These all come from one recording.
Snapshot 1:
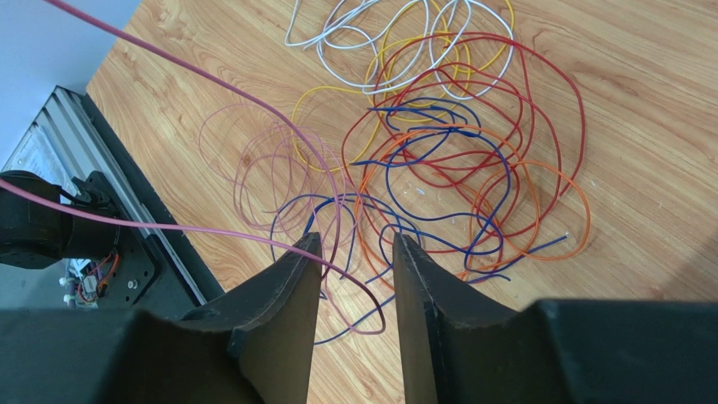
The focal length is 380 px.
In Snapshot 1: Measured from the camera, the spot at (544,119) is 295 mm away.
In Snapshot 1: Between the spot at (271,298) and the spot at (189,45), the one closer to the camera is the spot at (271,298).
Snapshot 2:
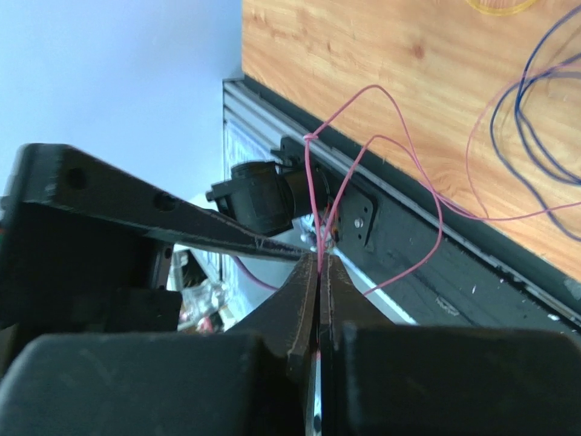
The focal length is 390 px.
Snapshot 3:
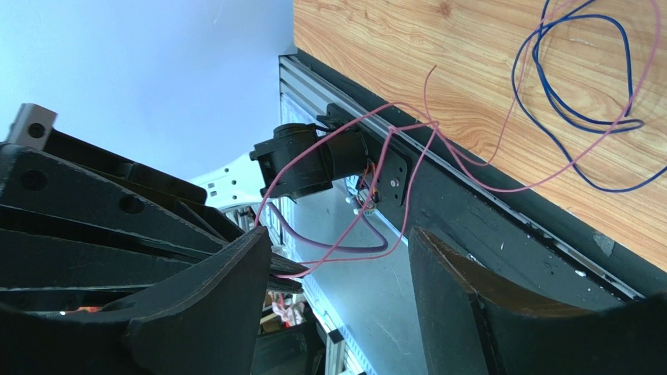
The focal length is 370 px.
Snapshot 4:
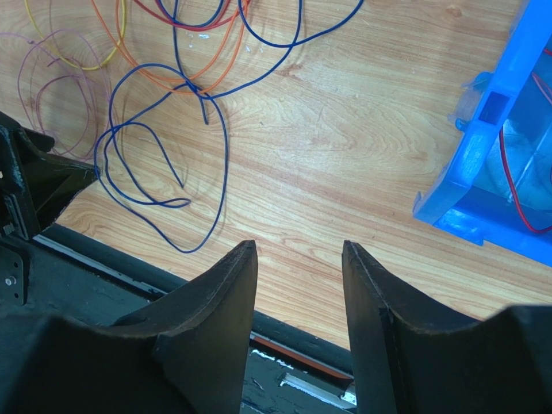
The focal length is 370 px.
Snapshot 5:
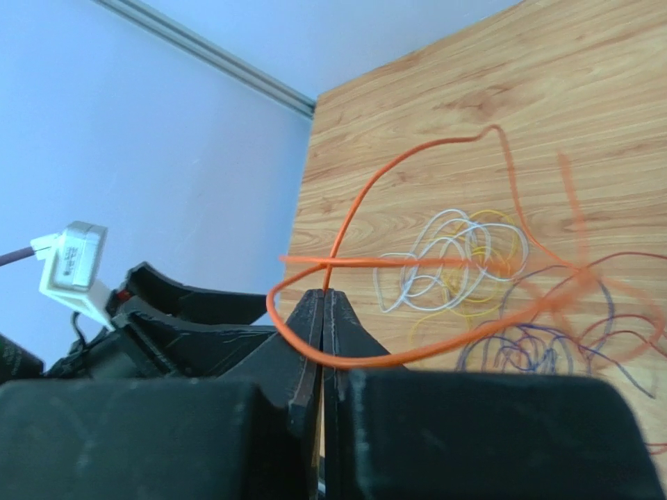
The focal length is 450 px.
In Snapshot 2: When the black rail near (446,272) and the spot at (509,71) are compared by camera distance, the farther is the black rail near (446,272).
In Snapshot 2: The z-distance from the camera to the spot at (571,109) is 252 mm.
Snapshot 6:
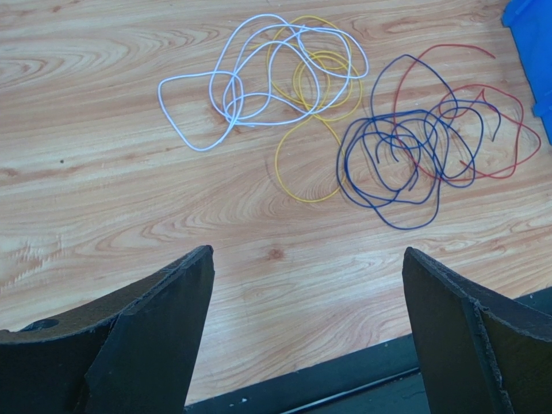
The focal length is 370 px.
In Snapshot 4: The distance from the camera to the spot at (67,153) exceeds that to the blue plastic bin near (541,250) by 183 mm.
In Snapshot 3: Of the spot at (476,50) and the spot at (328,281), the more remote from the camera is the spot at (328,281).
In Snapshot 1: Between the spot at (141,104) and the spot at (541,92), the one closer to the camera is the spot at (541,92).
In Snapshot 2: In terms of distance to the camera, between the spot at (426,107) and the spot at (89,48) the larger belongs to the spot at (89,48).
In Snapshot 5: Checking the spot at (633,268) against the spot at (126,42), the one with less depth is the spot at (633,268).
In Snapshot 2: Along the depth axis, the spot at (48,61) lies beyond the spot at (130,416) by 539 mm.
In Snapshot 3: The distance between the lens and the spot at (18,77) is 562 mm.
